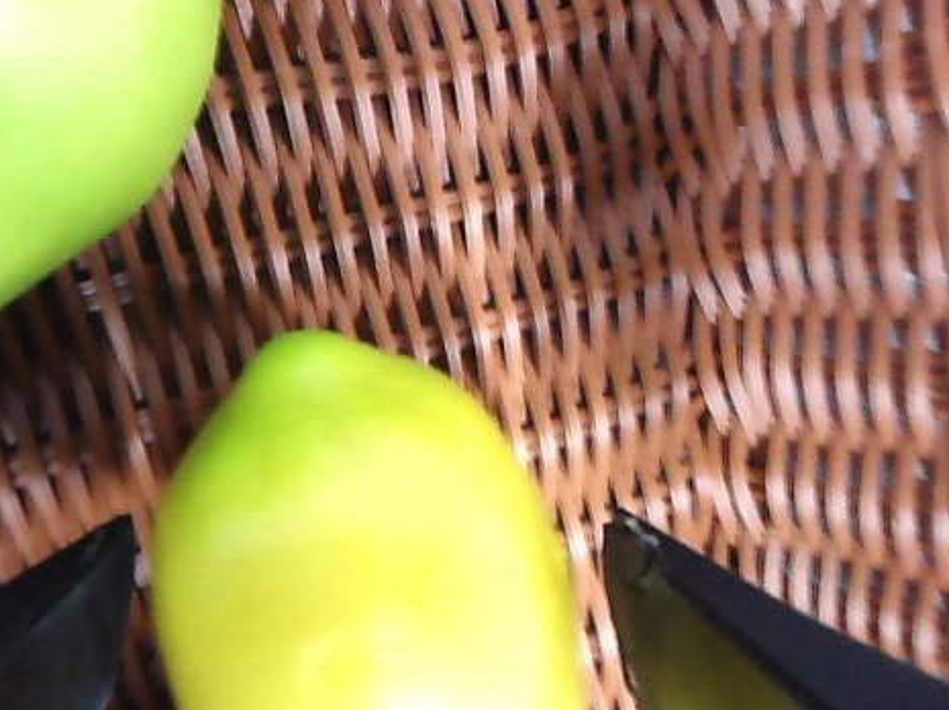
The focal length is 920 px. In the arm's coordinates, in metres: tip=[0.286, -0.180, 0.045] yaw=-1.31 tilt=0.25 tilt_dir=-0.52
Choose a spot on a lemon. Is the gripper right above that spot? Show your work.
Lemon: pixel (370, 621)
Going straight down, the gripper lands at: (371, 543)
Error right in the image ≈ -0.004 m
Error up in the image ≈ -0.001 m
Image right, in the arm's axes = (cos(yaw), sin(yaw)) = (cos(-1.31), sin(-1.31)) = (0.258, -0.966)
Image up, in the arm's axes = (-sin(yaw), cos(yaw)) = (0.966, 0.258)
Move = error right × image right + error up × image up = -0.004 × (0.258, -0.966) + (-0.001) × (0.966, 0.258) = (-0.002, 0.004) m
Target = tip + move = (0.286, -0.180) + (-0.002, 0.004) = (0.284, -0.176) m
Length of the move = √((-0.002)² + 0.004²) = 0.004 m
Lined up (within 0.02 m)? 0.004 < 0.02, so yes
